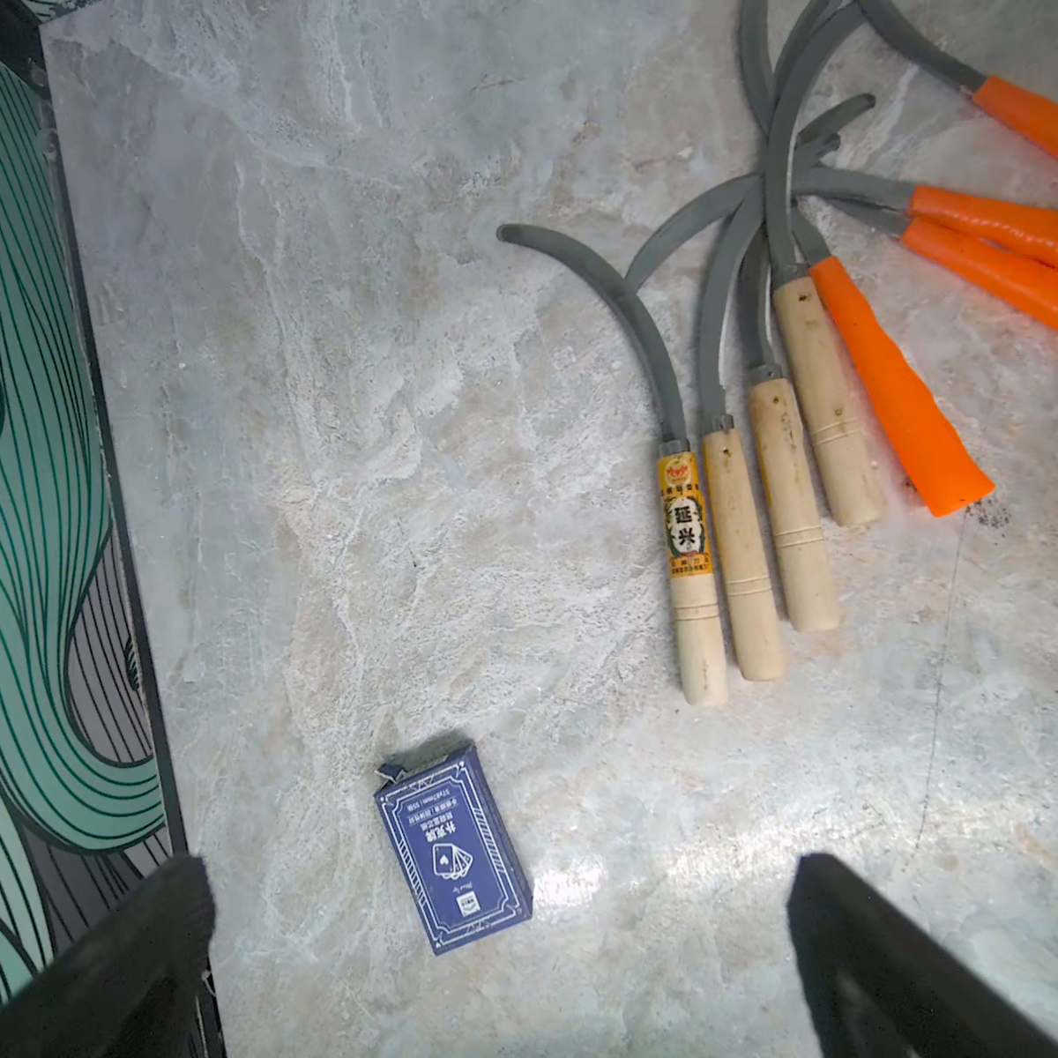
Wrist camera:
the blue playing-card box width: 6.1 cm
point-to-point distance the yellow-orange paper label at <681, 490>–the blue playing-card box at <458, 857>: 22.7 cm
